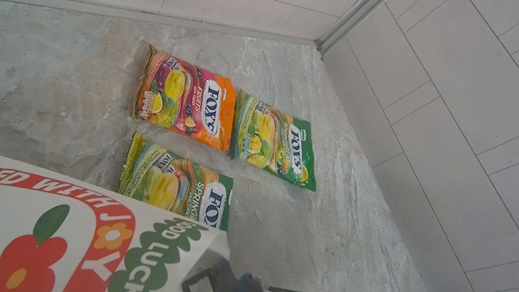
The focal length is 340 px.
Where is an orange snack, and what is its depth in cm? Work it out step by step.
Location: (184, 102)
Edges: (140, 80), (234, 118)
Span in the image = sqrt((234 - 140)^2 + (118 - 80)^2) = 101 px
True span ≈ 16.3 cm
Distance = focal length * true span / span in the image = 340 * 16.3 / 101 = 54.9 cm
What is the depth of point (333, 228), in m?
0.602
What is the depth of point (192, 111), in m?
0.538
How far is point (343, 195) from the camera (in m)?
0.657
